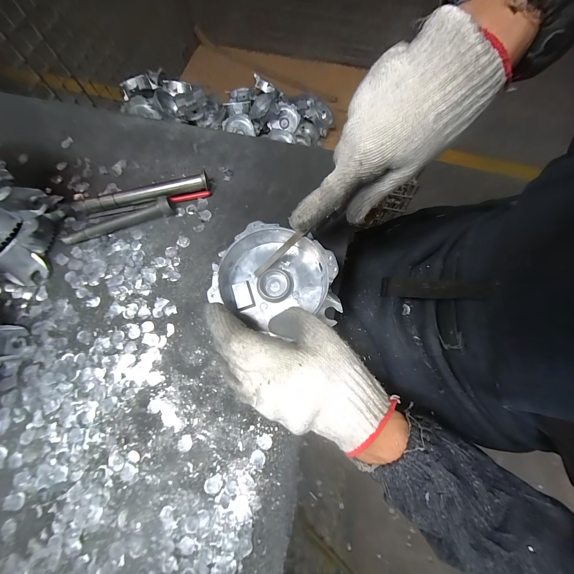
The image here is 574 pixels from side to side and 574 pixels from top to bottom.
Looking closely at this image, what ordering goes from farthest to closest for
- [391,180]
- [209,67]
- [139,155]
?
[209,67] → [139,155] → [391,180]

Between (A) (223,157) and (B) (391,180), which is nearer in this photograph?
(B) (391,180)

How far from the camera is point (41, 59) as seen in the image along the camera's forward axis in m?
0.789

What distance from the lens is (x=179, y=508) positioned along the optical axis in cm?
25.6

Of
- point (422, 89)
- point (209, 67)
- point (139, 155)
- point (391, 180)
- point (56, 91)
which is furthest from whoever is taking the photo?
point (209, 67)

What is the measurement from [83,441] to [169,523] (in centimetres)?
12.7

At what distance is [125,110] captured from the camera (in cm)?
102.7

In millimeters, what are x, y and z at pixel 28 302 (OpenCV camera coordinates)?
(-332, 20, 325)

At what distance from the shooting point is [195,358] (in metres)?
0.298

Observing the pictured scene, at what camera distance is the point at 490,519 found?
192 mm

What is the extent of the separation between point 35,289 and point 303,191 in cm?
38.3

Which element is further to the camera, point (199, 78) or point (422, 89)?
point (199, 78)

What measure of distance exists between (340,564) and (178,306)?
111.5cm

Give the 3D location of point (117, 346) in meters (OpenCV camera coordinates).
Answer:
(-0.204, 0.071, 0.305)

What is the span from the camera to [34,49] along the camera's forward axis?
2.511 ft

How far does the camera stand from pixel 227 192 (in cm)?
36.2

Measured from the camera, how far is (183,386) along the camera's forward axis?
29.0cm

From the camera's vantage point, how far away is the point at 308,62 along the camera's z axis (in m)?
1.394

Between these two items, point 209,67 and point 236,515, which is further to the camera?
point 209,67

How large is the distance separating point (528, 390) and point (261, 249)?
0.938ft

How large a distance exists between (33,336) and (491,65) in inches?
20.15

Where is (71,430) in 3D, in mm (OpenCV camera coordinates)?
(-238, 158, 279)

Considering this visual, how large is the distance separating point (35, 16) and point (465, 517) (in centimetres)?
145.0
